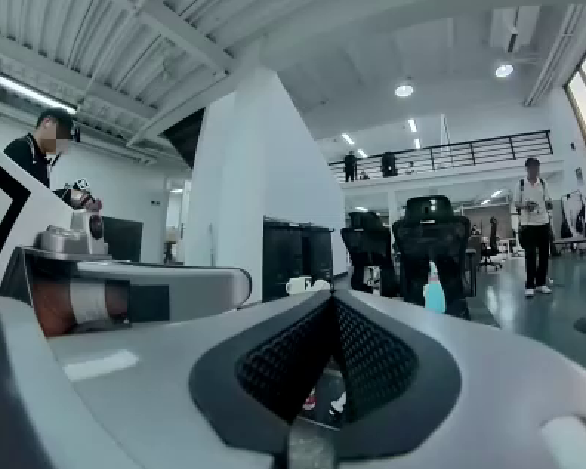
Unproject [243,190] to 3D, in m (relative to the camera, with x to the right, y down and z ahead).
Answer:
(-0.352, -0.301, 1.562)

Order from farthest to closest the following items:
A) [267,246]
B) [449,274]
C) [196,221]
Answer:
[196,221] > [267,246] > [449,274]

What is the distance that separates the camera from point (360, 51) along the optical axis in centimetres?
397.1

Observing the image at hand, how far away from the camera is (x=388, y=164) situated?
241.95 inches

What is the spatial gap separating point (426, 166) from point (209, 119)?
20.068 ft

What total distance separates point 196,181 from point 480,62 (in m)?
6.703

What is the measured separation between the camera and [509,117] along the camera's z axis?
12.790ft

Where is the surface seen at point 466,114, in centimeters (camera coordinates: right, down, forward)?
(501.9, -335.8, 462.4)

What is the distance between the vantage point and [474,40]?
8.840ft

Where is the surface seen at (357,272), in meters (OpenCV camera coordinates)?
(0.605, 0.384, 2.116)

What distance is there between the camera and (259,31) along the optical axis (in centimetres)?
145.8

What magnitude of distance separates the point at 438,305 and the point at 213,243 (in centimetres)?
193.6

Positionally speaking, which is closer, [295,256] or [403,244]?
[403,244]

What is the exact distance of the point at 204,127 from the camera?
2266mm

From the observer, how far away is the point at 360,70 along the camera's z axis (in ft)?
15.176

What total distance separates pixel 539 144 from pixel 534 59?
7.962 feet

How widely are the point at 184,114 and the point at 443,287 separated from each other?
3.284 metres

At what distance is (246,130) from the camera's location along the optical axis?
1564mm

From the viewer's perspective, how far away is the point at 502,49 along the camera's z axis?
2562 millimetres

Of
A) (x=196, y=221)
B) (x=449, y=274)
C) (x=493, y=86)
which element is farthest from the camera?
(x=493, y=86)

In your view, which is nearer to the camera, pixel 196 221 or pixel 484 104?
pixel 196 221

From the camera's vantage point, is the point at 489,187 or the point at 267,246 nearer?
the point at 267,246

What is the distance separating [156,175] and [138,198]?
23.81 inches
